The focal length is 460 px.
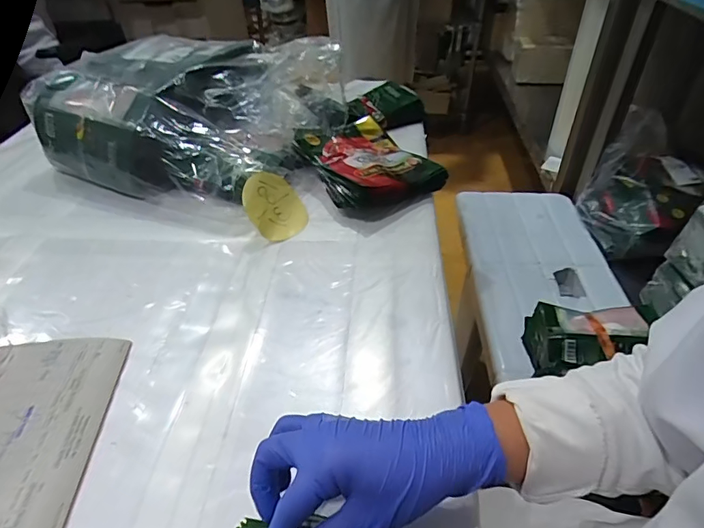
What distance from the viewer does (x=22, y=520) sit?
330 millimetres

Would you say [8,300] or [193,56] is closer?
[8,300]

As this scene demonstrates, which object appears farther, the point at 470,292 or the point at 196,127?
the point at 470,292

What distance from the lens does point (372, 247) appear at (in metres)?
0.576

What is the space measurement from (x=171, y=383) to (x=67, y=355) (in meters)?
0.111

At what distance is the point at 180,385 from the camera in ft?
1.394

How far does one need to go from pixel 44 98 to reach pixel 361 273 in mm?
559

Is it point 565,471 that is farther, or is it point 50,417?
point 50,417

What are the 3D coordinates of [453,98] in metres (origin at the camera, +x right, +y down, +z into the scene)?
(0.571, -0.926, 2.573)

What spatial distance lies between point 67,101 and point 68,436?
1.715ft

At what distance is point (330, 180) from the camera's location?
64.3 cm

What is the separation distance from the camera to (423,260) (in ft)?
1.823

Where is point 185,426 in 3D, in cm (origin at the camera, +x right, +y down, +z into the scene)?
(-14.2, 13.8, 39.1)

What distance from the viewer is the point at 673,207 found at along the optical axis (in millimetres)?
909

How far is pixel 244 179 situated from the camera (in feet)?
1.995

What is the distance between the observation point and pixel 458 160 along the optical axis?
222.7 centimetres

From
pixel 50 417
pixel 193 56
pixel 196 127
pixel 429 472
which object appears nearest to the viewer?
pixel 429 472

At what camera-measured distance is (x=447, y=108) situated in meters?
2.394

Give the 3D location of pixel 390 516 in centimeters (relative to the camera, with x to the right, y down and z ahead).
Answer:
(2.3, 14.8, 26.9)

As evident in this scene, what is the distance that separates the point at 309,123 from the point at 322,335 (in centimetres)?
41.1

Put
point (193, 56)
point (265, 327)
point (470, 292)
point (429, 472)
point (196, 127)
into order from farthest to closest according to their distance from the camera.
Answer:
point (470, 292)
point (193, 56)
point (196, 127)
point (265, 327)
point (429, 472)

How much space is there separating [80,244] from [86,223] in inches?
1.98

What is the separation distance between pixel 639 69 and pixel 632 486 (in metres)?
1.096
